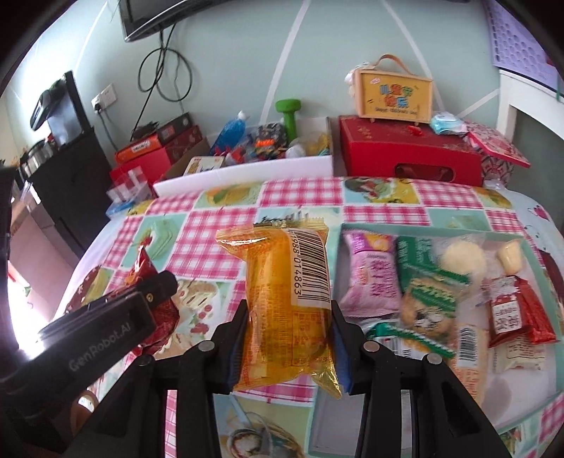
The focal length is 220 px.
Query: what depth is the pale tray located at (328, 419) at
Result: 13.5 centimetres.
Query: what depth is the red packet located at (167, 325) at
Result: 12.5 centimetres.
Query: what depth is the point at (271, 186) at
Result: 34.7 centimetres.
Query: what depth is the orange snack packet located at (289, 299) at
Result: 9.5 centimetres.
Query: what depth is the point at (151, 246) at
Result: 31.8 centimetres.
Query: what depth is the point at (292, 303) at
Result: 9.5 centimetres.
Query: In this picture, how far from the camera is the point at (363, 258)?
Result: 19.1 centimetres.
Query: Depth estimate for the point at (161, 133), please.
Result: 47.4 centimetres.
